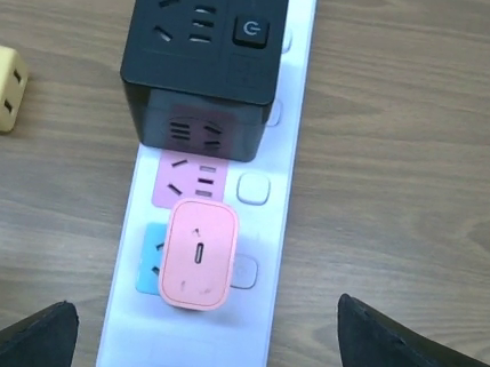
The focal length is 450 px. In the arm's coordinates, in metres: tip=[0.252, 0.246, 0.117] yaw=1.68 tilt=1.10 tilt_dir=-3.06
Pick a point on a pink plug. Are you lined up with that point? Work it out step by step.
Pink plug: at (200, 246)
Where the gripper would land if lowered vertically: (205, 323)
Offset right in the picture ≈ -0.002 m
Offset up in the picture ≈ 0.027 m
Picture right, in the arm's axes = (cos(yaw), sin(yaw)) = (cos(1.68), sin(1.68)) = (-0.109, 0.994)
Picture up, in the arm's axes = (-sin(yaw), cos(yaw)) = (-0.994, -0.109)
Move = offset right × picture right + offset up × picture up = -0.002 × (-0.109, 0.994) + 0.027 × (-0.994, -0.109) = (-0.027, -0.005) m
Goal = tip + move = (0.252, 0.246) + (-0.027, -0.005) = (0.225, 0.241) m
Length of the move = √((-0.027)² + (-0.005)²) = 0.027 m
Lined up (within 0.02 m)? 0.027 ≥ 0.02, so no
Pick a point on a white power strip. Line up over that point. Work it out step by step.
White power strip: at (159, 346)
Where the gripper would land if lowered vertically: (205, 323)
Offset right in the picture ≈ -0.020 m
Offset up in the picture ≈ -0.011 m
Picture right, in the arm's axes = (cos(yaw), sin(yaw)) = (cos(1.68), sin(1.68)) = (-0.109, 0.994)
Picture up, in the arm's axes = (-sin(yaw), cos(yaw)) = (-0.994, -0.109)
Move = offset right × picture right + offset up × picture up = -0.020 × (-0.109, 0.994) + (-0.011) × (-0.994, -0.109) = (0.013, -0.019) m
Goal = tip + move = (0.252, 0.246) + (0.013, -0.019) = (0.265, 0.227) m
Length of the move = √(0.013² + (-0.019)²) = 0.023 m
Already lined up (within 0.02 m)? 0.023 ≥ 0.02, so no
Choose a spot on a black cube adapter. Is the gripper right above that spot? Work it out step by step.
Black cube adapter: at (200, 66)
Where the gripper would land if lowered vertically: (205, 323)
Offset right in the picture ≈ -0.001 m
Offset up in the picture ≈ 0.091 m
Picture right, in the arm's axes = (cos(yaw), sin(yaw)) = (cos(1.68), sin(1.68)) = (-0.109, 0.994)
Picture up, in the arm's axes = (-sin(yaw), cos(yaw)) = (-0.994, -0.109)
Move = offset right × picture right + offset up × picture up = -0.001 × (-0.109, 0.994) + 0.091 × (-0.994, -0.109) = (-0.090, -0.011) m
Goal = tip + move = (0.252, 0.246) + (-0.090, -0.011) = (0.162, 0.235) m
Length of the move = √((-0.090)² + (-0.011)²) = 0.091 m
Lined up (within 0.02 m)? 0.091 ≥ 0.02, so no
